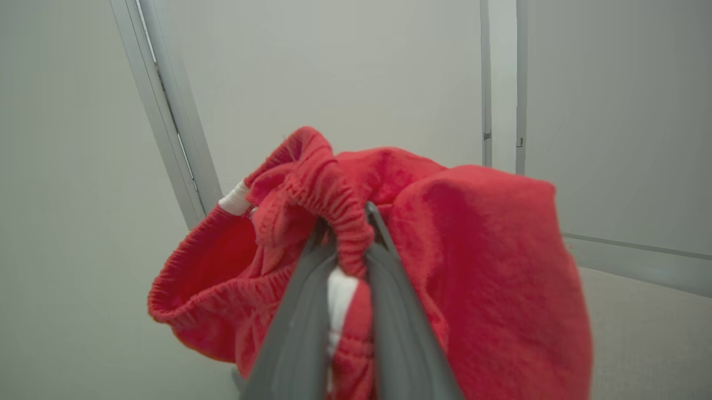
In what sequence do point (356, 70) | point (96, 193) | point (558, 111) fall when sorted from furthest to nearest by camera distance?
1. point (558, 111)
2. point (356, 70)
3. point (96, 193)

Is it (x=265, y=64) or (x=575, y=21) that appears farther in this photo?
(x=575, y=21)

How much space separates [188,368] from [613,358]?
24.83 inches

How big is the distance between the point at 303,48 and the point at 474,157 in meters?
0.751

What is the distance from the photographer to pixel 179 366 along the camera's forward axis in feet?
1.485

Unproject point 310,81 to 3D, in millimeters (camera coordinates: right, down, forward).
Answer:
(-95, -224, 548)

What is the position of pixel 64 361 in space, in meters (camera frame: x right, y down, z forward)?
(-0.411, 0.238, 0.350)

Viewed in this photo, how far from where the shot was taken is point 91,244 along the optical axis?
14.20 inches

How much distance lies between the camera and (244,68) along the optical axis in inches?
18.32

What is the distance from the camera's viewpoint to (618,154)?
2.596 ft

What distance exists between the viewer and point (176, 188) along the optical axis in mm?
422

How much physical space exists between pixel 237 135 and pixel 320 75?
0.212 metres

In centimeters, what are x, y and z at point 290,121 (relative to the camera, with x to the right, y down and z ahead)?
(-13.1, -13.9, 53.2)

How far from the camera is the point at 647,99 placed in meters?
0.714

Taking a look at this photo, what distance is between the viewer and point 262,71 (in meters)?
0.485

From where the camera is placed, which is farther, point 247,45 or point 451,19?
point 451,19

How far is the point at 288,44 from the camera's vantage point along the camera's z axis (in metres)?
0.509

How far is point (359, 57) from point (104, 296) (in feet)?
2.084

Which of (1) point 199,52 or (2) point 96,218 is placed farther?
(1) point 199,52

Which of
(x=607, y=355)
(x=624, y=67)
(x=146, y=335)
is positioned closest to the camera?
(x=607, y=355)

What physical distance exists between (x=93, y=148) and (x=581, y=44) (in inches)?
45.39

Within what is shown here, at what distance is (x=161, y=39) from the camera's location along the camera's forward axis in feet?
1.305

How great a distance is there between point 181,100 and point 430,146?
65.5 cm
